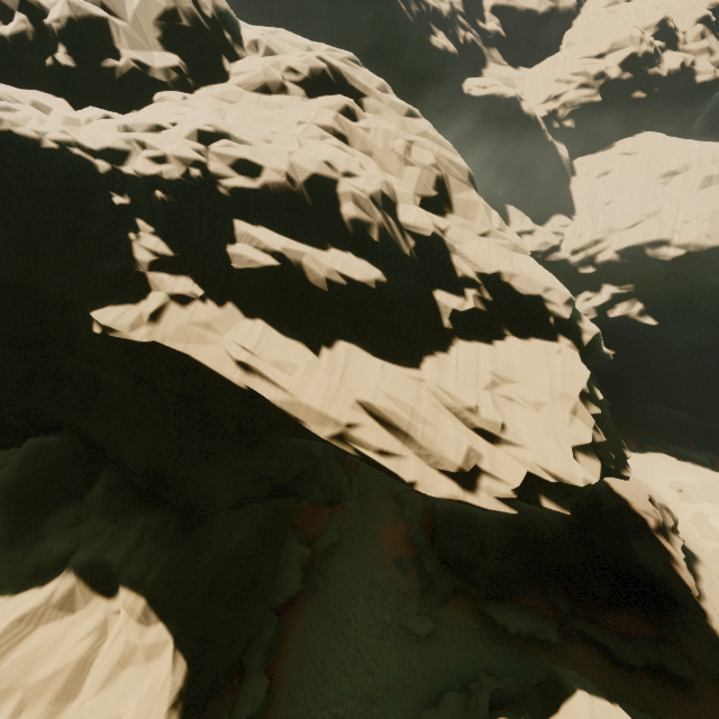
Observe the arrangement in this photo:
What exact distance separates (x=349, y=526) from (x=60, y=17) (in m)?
31.2

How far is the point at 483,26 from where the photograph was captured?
203 feet

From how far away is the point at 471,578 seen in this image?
22359mm

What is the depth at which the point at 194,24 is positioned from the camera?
57.0 ft

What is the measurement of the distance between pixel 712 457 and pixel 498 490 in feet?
208

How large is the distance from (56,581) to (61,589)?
0.94 feet

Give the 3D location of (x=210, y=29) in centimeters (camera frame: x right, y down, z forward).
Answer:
(-736, -1631, 1778)

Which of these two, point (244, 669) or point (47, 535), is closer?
point (47, 535)

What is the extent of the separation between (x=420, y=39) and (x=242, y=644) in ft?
233

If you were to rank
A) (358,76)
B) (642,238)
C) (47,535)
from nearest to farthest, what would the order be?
(47,535), (358,76), (642,238)

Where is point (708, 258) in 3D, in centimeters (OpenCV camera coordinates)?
(4527, -1305, 4666)

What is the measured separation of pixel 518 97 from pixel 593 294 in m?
31.8

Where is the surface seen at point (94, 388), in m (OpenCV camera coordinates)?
(-11.03, 1.19, 14.98)

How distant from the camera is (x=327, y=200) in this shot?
1333cm

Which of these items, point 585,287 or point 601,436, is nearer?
point 601,436

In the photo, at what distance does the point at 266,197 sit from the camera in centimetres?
1318

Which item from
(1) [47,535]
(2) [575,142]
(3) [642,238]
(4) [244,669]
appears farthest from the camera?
(2) [575,142]

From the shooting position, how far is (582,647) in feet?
69.4

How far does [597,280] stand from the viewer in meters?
51.5

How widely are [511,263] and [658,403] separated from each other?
5298cm

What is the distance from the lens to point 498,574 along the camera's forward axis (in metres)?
22.4

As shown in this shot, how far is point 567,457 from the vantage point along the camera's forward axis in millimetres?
12281

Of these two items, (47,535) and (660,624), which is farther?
(660,624)
